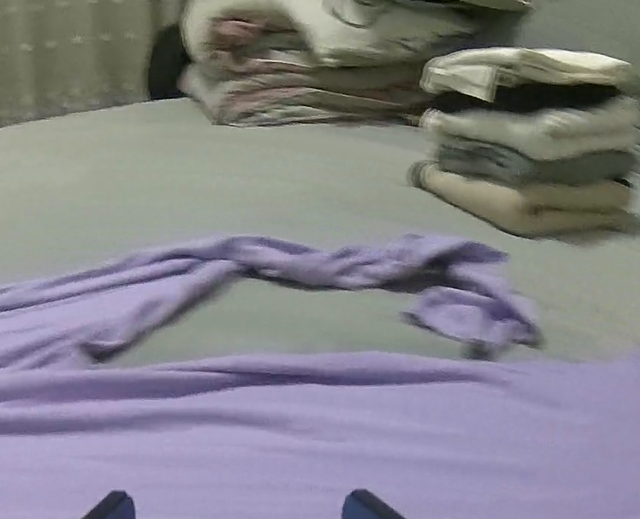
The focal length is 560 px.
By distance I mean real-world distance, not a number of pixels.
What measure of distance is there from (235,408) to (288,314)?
0.10m

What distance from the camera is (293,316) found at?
0.33 metres

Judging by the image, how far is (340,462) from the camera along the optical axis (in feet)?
0.69

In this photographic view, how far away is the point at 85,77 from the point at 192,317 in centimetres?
236.2

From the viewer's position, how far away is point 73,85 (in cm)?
226.6

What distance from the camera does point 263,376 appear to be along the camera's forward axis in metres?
0.26

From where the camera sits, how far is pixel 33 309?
31.6 centimetres

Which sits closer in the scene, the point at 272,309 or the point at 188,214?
the point at 272,309

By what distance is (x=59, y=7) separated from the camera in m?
2.12

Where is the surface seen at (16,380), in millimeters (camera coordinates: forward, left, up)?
(240, 148, -55)

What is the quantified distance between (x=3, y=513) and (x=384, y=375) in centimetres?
18.4

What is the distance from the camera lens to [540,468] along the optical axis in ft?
0.69

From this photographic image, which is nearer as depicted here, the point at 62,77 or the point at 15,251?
the point at 15,251

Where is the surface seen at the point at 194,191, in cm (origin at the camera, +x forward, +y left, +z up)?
(60.0, 13.5, 7.7)

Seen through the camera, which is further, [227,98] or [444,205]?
[227,98]

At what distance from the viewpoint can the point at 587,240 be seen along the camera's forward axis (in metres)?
0.52

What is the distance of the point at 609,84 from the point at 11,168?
82.1 centimetres
